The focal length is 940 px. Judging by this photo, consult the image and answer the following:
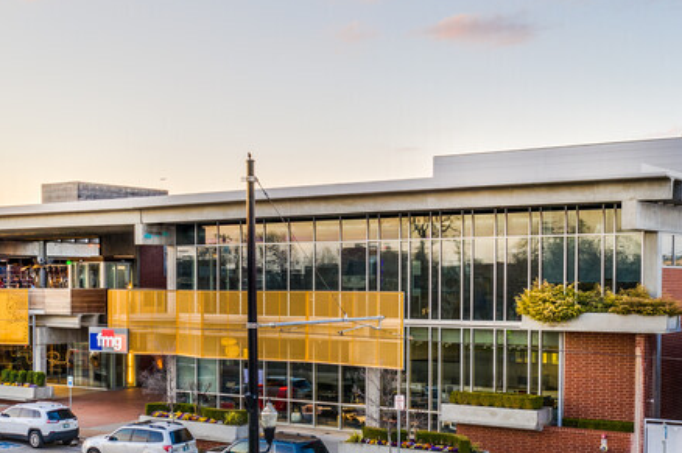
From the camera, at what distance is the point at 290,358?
3894 centimetres

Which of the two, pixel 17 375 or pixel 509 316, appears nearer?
pixel 509 316

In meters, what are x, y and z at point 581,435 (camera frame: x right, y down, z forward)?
(8.07, 7.06, 32.20)

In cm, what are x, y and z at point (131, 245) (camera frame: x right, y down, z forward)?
(-1357, 117, 5999)

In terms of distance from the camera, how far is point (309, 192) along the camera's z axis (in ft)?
128

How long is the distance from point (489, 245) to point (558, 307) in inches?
199

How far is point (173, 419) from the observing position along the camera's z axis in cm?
3717

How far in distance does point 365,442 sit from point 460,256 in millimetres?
8976

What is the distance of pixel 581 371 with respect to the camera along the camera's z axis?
33.3 metres

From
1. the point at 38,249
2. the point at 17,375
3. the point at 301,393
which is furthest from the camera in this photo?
the point at 38,249

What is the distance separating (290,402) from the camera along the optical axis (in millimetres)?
39887

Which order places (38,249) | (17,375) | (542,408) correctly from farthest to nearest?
(38,249)
(17,375)
(542,408)

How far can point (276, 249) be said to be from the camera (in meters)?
41.5

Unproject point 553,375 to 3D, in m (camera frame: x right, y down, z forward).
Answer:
(7.59, 5.40, 34.38)

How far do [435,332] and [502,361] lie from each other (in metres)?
3.04

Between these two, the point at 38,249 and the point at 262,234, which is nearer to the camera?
the point at 262,234

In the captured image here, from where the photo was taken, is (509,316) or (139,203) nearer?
(509,316)

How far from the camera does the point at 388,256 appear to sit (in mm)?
38746

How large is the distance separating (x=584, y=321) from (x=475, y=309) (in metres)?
5.47

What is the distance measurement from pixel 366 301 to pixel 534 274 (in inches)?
251

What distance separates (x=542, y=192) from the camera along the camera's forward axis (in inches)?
1355

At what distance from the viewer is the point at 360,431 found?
32.9m

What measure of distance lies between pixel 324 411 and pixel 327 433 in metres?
1.46
